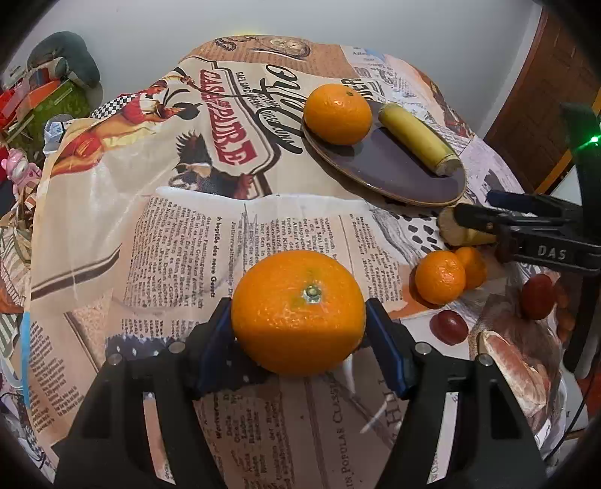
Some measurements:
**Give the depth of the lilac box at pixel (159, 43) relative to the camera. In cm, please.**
not in the image

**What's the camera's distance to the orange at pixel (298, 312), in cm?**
8 cm

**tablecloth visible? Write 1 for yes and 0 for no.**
1

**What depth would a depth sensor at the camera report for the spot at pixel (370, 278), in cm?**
14 cm

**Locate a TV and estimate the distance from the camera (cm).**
TV not visible

